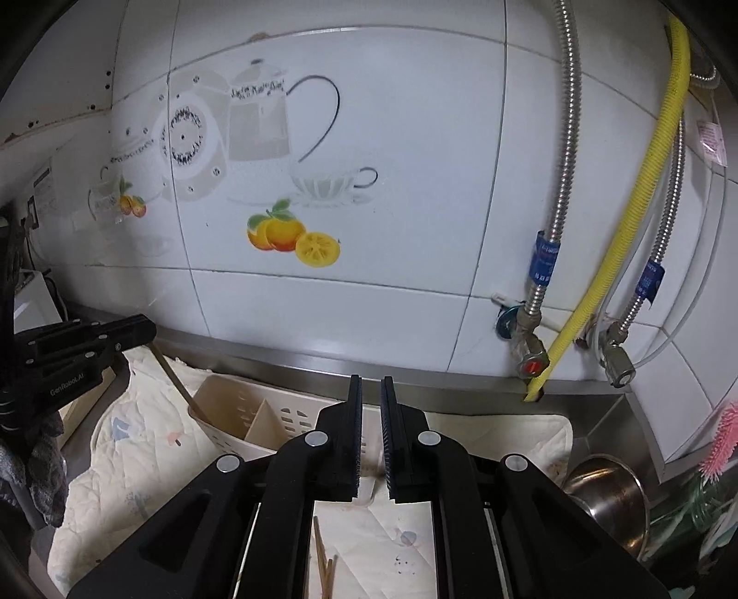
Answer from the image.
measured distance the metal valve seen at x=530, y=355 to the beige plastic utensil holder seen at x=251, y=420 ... 31 cm
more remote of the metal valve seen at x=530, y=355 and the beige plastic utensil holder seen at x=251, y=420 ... the beige plastic utensil holder
